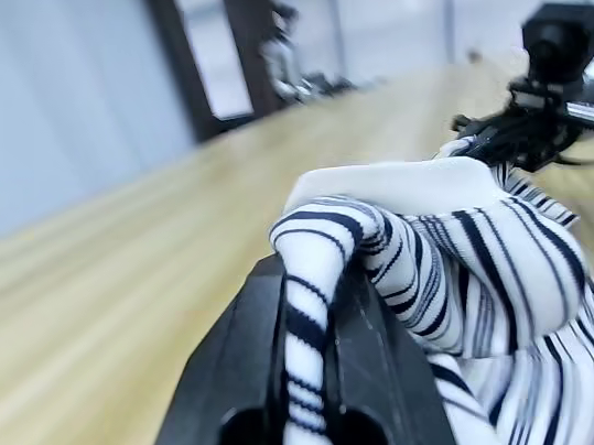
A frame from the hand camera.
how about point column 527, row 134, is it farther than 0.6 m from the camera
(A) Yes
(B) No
(B)
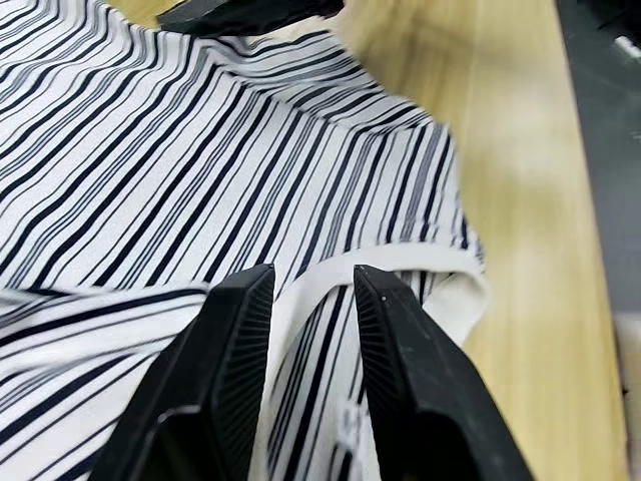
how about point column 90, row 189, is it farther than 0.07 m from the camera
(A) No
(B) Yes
(B)
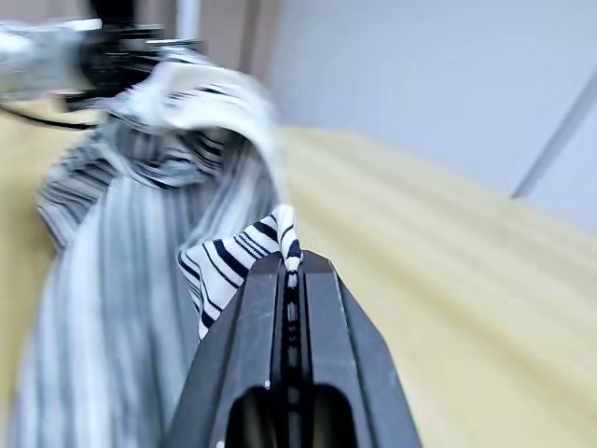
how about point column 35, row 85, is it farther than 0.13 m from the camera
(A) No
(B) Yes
(B)
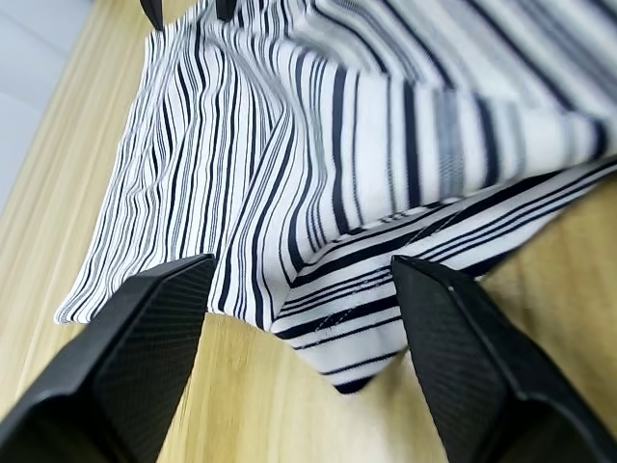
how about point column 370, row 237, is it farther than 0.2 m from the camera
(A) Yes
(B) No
(B)
